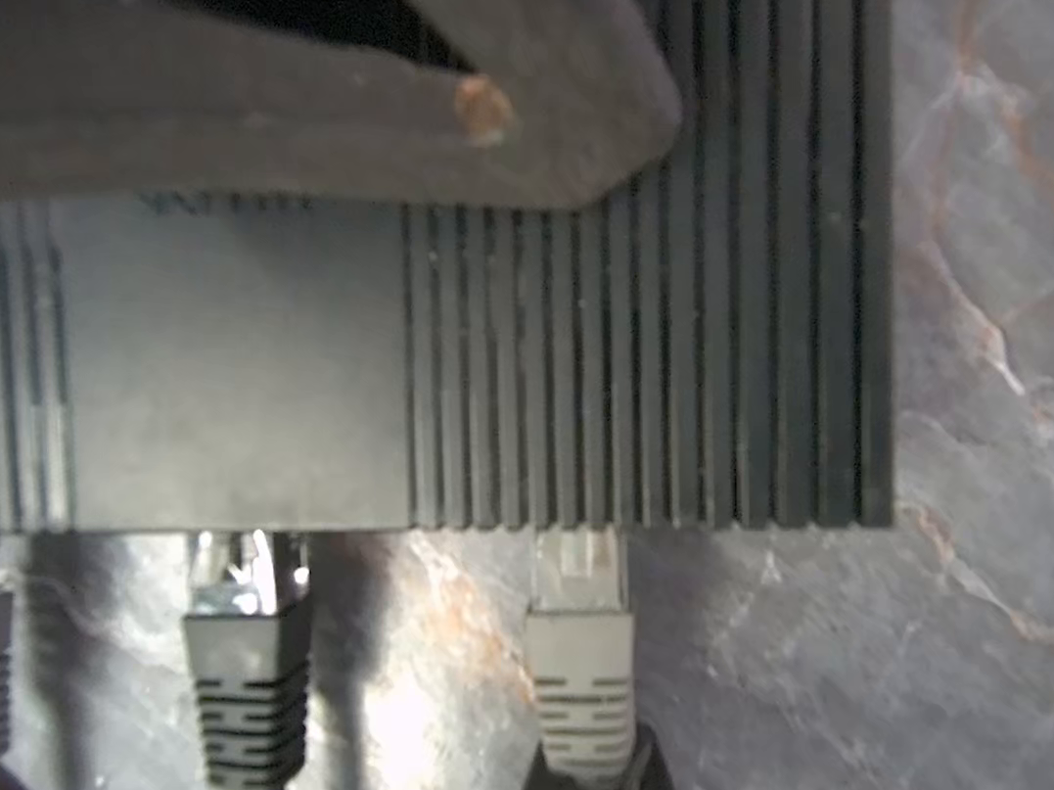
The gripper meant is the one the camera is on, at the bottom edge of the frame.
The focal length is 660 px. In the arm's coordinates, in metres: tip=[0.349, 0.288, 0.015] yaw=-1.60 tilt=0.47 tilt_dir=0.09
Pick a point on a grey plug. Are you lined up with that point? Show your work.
Grey plug: pixel (580, 639)
Spot straight below the gripper: (583, 753)
Gap right in the picture ≈ 0.001 m
Gap up in the picture ≈ 0.022 m
Picture right, in the arm's axes = (cos(yaw), sin(yaw)) = (cos(-1.60), sin(-1.60)) = (-0.029, -1.000)
Picture up, in the arm's axes = (-sin(yaw), cos(yaw)) = (1.000, -0.029)
Move = gap right × picture right + gap up × picture up = 0.001 × (-0.029, -1.000) + 0.022 × (1.000, -0.029) = (0.022, -0.002) m
New position = tip + move = (0.349, 0.288) + (0.022, -0.002) = (0.371, 0.286) m
Distance to move = √(0.022² + (-0.002)²) = 0.022 m
Lined up (within 0.02 m)? 0.022 ≥ 0.02, so no
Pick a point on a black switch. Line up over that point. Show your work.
Black switch: pixel (240, 375)
Spot straight below the gripper: (583, 753)
Gap right in the picture ≈ -0.036 m
Gap up in the picture ≈ 0.052 m
Picture right, in the arm's axes = (cos(yaw), sin(yaw)) = (cos(-1.60), sin(-1.60)) = (-0.029, -1.000)
Picture up, in the arm's axes = (-sin(yaw), cos(yaw)) = (1.000, -0.029)
Move = gap right × picture right + gap up × picture up = -0.036 × (-0.029, -1.000) + 0.052 × (1.000, -0.029) = (0.053, 0.034) m
New position = tip + move = (0.349, 0.288) + (0.053, 0.034) = (0.402, 0.322) m
Distance to move = √(0.053² + 0.034²) = 0.063 m
Lined up before the move (within 0.02 m)? 0.063 ≥ 0.02, so no
